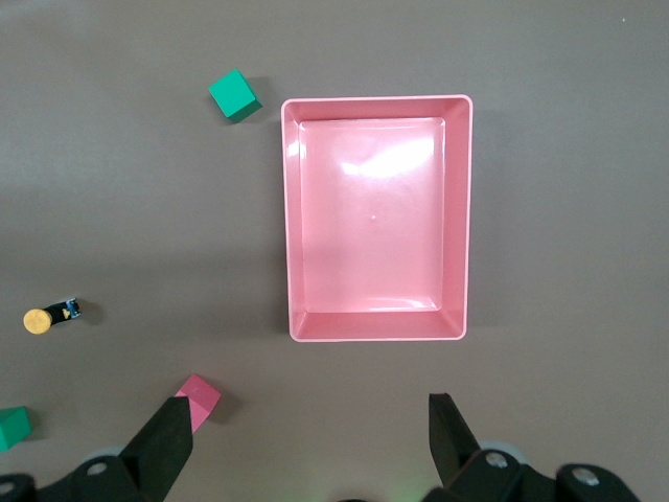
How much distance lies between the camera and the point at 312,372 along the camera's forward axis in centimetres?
67.2

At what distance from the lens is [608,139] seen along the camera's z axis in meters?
0.59

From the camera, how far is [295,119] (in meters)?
0.57

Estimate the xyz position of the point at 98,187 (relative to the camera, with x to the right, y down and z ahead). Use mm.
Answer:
(-376, -102, 632)

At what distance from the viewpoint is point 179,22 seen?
23.15 inches

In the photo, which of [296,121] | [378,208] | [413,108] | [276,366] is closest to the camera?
[413,108]

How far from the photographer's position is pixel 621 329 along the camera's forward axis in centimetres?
64.2

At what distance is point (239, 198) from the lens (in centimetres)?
62.8

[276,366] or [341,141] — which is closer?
[341,141]

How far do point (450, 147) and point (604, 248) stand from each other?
0.961ft

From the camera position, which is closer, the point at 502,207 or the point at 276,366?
the point at 502,207

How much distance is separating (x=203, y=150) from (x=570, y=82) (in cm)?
55.3

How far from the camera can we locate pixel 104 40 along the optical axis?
0.59 metres

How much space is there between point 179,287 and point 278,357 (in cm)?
19.8

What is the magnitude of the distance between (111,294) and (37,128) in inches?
11.04

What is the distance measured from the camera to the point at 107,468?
4.06 inches

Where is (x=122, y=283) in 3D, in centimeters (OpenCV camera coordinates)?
(-35.0, 5.1, 65.7)
